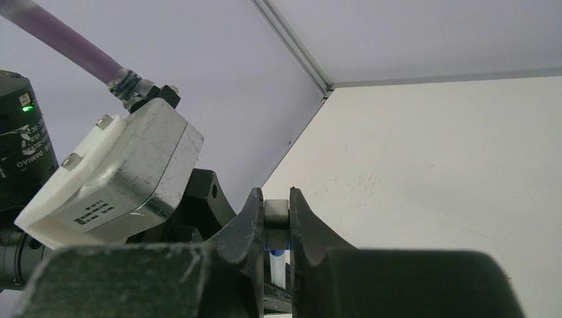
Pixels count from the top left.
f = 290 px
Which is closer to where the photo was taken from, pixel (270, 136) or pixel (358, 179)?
That's pixel (358, 179).
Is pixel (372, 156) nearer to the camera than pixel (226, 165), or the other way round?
Pretty sure it's pixel (372, 156).
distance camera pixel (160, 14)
The camera is 573 mm from pixel (160, 14).
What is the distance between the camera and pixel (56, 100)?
512 mm from the camera.
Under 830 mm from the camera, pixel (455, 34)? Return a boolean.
true
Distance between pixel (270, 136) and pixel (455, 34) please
That's roughly 464 mm.
